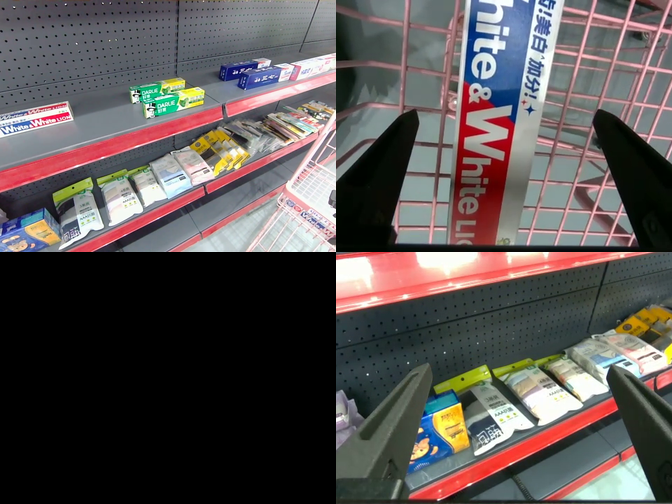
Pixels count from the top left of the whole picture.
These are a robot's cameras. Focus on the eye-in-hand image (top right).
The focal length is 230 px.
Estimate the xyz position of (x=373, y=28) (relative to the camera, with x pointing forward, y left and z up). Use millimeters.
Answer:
(634, 382, 286)

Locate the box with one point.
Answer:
[492,140]

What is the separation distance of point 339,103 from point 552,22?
27.89 inches

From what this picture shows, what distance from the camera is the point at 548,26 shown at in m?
0.085

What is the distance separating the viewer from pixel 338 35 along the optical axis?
0.618m

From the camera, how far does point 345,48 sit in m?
0.634

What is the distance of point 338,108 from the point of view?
1.974ft

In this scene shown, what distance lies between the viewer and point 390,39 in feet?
2.156

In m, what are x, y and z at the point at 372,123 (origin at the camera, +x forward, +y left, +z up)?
(0.726, 0.440, 0.007)

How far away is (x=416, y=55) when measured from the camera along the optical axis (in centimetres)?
67.6

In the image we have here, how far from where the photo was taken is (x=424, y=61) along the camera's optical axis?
67.9cm

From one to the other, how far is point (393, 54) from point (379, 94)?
0.445 feet

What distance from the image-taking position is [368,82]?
0.679 metres
